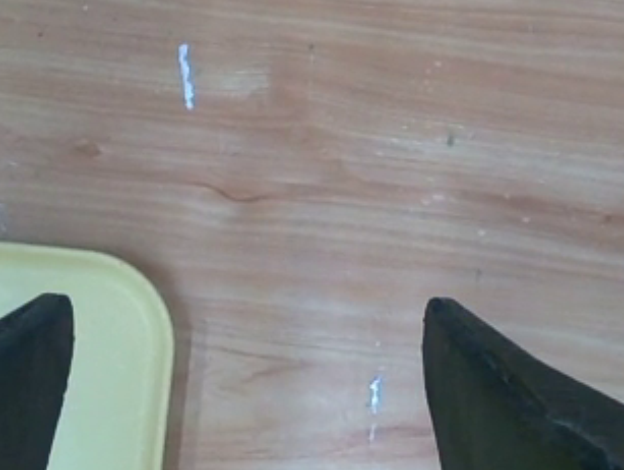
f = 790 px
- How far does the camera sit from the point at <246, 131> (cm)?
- approx. 30.7 cm
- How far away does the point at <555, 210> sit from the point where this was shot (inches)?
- approx. 12.6 in
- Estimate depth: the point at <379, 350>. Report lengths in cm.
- approx. 30.5 cm
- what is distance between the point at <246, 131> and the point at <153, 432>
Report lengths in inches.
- approx. 4.7 in
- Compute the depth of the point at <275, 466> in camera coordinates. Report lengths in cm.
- approx. 29.6 cm
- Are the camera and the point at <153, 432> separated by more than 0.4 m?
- no
